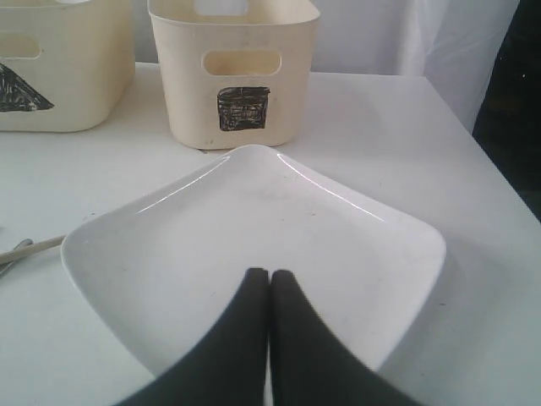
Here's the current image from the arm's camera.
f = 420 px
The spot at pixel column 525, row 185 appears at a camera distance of 1275 mm.
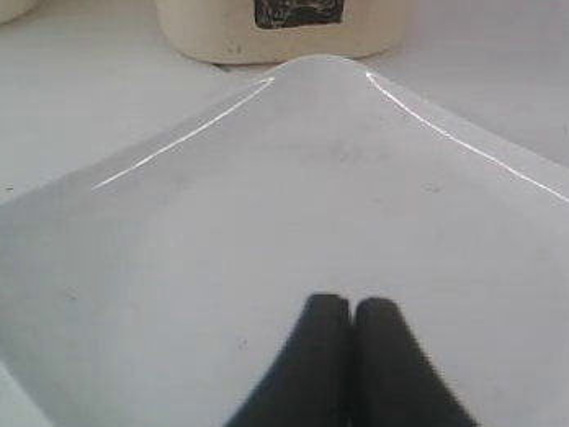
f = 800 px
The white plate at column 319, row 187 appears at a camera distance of 408 mm.
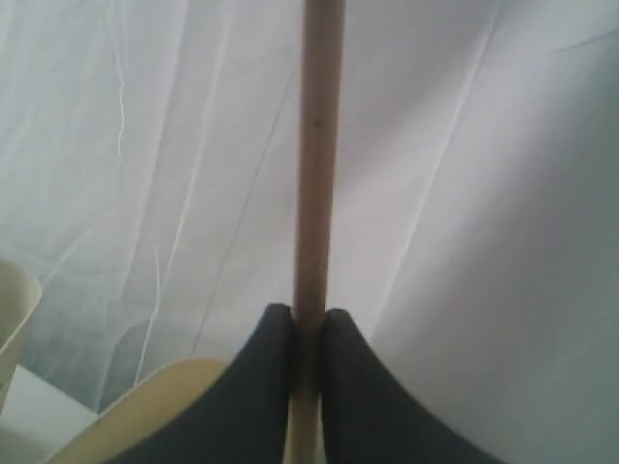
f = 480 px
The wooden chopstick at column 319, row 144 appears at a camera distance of 96 mm.
